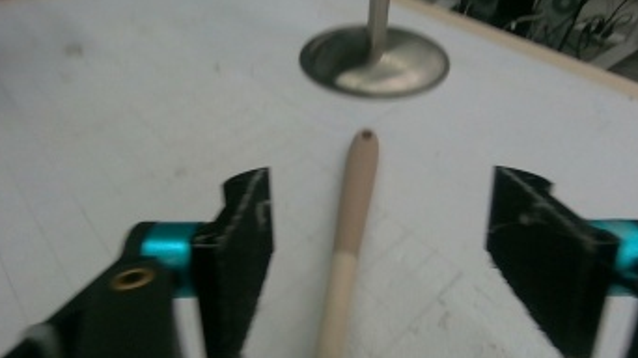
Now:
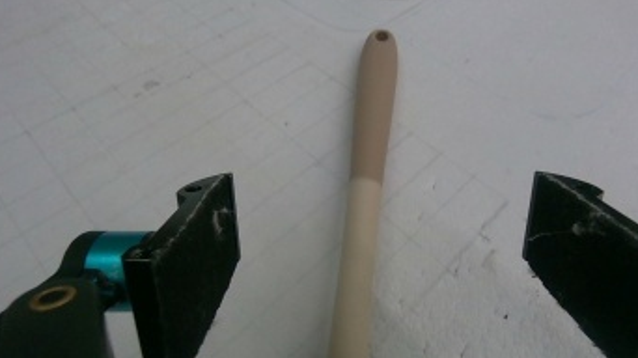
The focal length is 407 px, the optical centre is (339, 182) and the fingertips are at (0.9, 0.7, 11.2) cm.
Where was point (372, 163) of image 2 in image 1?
[352, 238]
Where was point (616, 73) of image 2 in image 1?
[562, 164]
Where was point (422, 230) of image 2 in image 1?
[390, 295]
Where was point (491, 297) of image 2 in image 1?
[443, 351]
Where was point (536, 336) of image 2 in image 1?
out of view
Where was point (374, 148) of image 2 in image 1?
[353, 227]
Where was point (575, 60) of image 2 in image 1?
[528, 153]
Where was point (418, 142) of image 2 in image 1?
[391, 222]
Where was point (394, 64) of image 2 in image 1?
[375, 157]
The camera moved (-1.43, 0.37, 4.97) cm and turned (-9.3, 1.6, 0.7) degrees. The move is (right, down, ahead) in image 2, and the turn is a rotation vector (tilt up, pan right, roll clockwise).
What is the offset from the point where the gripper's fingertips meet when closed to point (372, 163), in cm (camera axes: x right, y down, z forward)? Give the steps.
Same point in image 1: (352, 238)
Lens distortion: small
With the camera's turn undone = (352, 238) rotated by (9.3, -1.6, -0.7) degrees = (341, 171)
Shift in x = 341 - 372 = -31 px
Pixels from centre = 341 - 339 = 2 px
Depth = (focal length * move right - pixels from centre * move ahead) / shift = (407 * (-1.43) - 2 * 4.97) / (-31) = (-582.01 - 9.94) / (-31) = -591.95 / (-31) = 19.1 cm
Right of the camera = (x - centre x) * depth / focal length = (372 - 339) * 19.1 / 407 = 1.5 cm
Down from the camera = (y - centre y) * depth / focal length = (163 - 182) * 19.1 / 407 = -0.9 cm
Offset = (right, down, depth) - fingertips = (1.5, -0.9, 19.1) - (0.9, 0.7, 11.2) = (0.6, -1.6, 7.9) cm
If I closed now, would that point be between the fingertips? no
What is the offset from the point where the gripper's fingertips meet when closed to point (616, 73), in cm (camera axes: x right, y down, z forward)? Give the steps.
Same point in image 1: (562, 164)
Lens distortion: small
With the camera's turn undone = (562, 164) rotated by (9.3, -1.6, -0.7) degrees = (551, 95)
Shift in x = 551 - 616 = -65 px
Pixels from centre = 551 - 339 = 212 px
Depth = (focal length * move right - pixels from centre * move ahead) / shift = (407 * (-1.43) - 212 * 4.97) / (-65) = (-582.01 - 1053.64) / (-65) = -1635.65 / (-65) = 25.2 cm
Right of the camera ~ 17.4 cm
Down from the camera ~ -6.8 cm
Offset = (right, down, depth) - fingertips = (17.4, -6.8, 25.2) - (0.9, 0.7, 11.2) = (16.5, -7.5, 14.0) cm
If I closed now, would that point be between the fingertips? no
